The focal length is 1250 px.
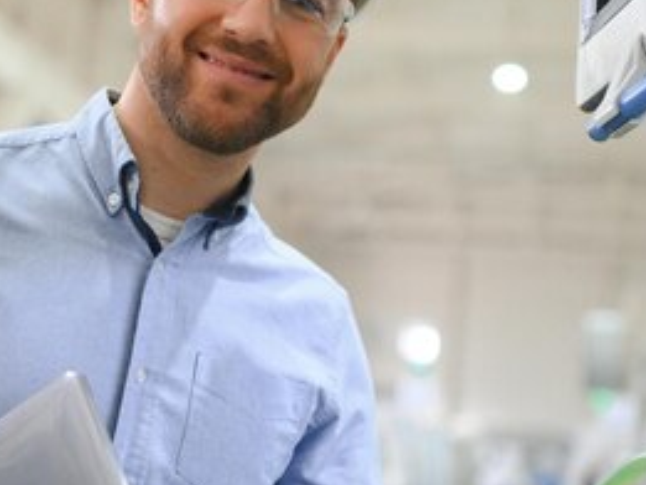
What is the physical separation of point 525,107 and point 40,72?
14.3ft

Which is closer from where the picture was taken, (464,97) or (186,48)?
(186,48)

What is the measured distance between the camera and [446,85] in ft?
34.4

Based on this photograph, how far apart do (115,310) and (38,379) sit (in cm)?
9

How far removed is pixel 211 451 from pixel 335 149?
10024 millimetres

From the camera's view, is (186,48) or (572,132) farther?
(572,132)

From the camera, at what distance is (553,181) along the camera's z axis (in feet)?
38.4

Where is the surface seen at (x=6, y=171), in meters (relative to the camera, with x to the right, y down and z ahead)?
(-0.28, -0.06, 1.11)

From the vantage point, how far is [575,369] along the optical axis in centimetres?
1304

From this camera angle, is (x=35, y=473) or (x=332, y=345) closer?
(x=35, y=473)

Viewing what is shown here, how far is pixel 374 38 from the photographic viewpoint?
879 centimetres

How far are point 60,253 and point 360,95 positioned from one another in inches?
372

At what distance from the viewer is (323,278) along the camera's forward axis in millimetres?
1273

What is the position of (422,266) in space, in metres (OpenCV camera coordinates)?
(1.06, 0.26, 13.49)

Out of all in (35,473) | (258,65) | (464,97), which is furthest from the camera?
(464,97)

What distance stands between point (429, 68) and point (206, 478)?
31.4 feet

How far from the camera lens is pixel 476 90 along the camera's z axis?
1049 cm

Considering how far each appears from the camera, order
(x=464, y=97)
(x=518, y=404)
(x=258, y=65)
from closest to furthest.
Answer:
(x=258, y=65) < (x=464, y=97) < (x=518, y=404)

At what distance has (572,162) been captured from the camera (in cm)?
1140

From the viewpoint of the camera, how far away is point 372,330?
13.0 metres

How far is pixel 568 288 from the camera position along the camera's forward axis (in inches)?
522

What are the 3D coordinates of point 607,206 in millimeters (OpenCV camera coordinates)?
(2852, -355, 12665)

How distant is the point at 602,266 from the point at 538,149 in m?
2.28
